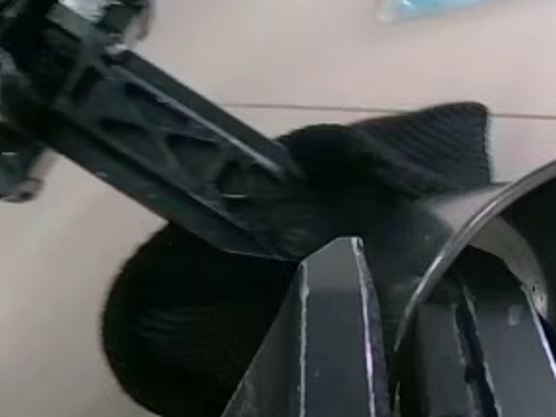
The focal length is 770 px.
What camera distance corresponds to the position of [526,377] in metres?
0.065

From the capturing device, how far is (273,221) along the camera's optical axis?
14.8 cm

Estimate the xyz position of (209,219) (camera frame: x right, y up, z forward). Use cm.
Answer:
(-1.4, -0.2, 15.5)

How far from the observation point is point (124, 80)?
0.153 m

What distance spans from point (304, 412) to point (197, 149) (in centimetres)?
9.8

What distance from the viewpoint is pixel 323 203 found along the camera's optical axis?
0.143 metres

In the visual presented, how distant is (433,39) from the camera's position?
0.374m

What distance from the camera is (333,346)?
68 millimetres

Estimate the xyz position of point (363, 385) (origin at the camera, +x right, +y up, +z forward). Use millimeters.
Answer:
(7, -15, 64)

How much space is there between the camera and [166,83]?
0.513 ft

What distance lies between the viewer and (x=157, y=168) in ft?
0.508

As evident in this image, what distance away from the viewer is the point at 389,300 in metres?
0.078

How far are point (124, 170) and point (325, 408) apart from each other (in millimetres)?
104

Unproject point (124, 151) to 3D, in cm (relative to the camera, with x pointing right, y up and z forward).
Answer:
(-3.1, 1.2, 15.5)
